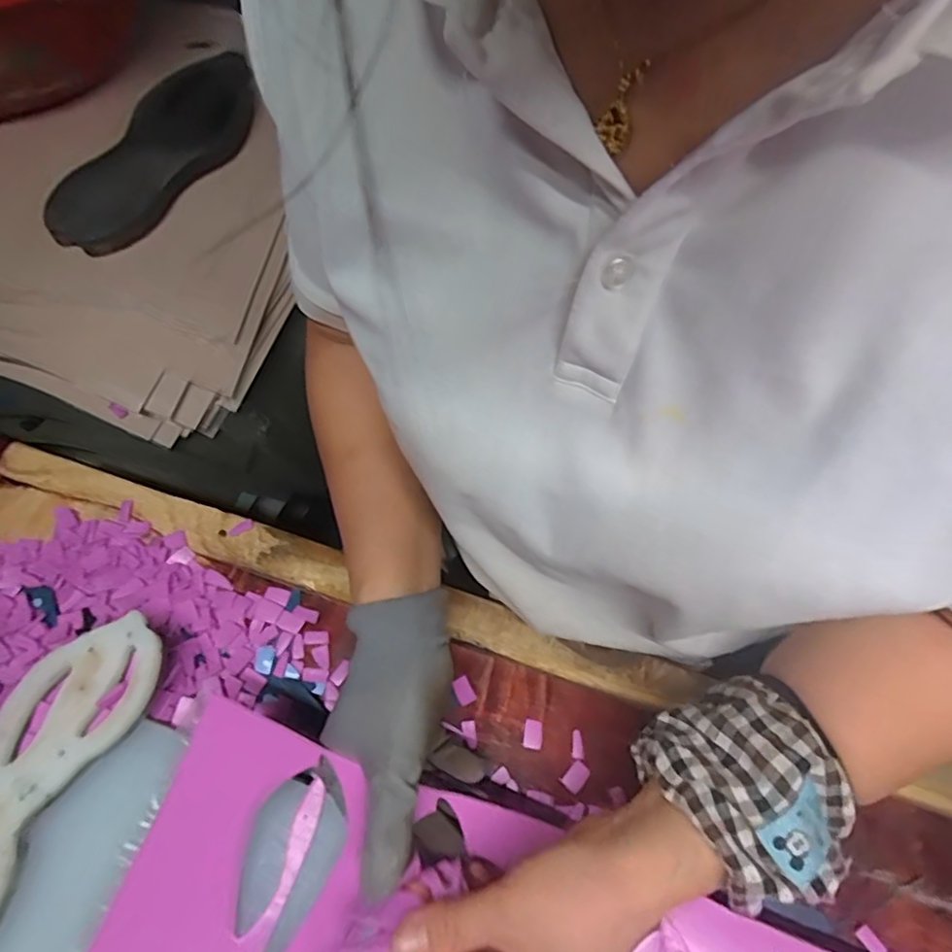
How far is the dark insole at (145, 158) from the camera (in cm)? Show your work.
Opposite edges: (57, 243), (251, 71)
Actual size ≈ 26.5 cm
Apparent size = sqrt((251 - 57)^2 + (243 - 71)^2) = 259 px
Focal length ≈ 600 px
Depth = focal length * actual size / apparent size = 600 * 26.5 / 259 = 61.4 cm
